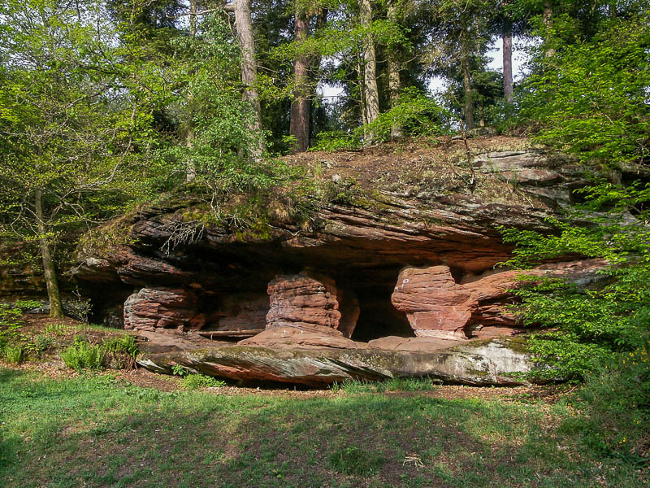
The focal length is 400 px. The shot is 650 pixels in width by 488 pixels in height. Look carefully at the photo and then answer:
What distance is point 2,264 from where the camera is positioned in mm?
14630

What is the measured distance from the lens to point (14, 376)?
974 cm

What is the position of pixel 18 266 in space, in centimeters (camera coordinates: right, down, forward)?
(-1132, 82, 1459)

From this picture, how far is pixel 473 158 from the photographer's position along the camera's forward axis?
10489 mm

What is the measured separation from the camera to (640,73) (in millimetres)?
8455

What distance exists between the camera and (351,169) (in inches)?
431

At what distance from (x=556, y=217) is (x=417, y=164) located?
343cm

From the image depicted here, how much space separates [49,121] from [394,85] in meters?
12.4

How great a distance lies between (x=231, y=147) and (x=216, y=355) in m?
5.96

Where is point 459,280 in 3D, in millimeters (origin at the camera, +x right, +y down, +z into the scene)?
(3673, 989, 11181)

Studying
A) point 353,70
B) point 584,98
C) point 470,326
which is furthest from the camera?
point 353,70

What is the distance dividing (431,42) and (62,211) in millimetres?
16604

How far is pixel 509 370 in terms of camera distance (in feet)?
28.2

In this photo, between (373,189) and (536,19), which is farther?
(536,19)

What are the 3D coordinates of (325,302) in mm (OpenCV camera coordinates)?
(3, 1678, 11693)

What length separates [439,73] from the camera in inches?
816

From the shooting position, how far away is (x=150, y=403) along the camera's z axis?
8182 mm

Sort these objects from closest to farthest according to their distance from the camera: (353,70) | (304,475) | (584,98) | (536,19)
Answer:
(304,475) < (584,98) < (536,19) < (353,70)

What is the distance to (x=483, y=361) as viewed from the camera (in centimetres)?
878

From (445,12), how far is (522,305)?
1364cm

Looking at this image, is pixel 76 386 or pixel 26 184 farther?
pixel 26 184

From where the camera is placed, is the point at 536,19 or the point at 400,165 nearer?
the point at 400,165

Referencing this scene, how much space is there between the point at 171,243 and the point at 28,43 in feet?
26.3
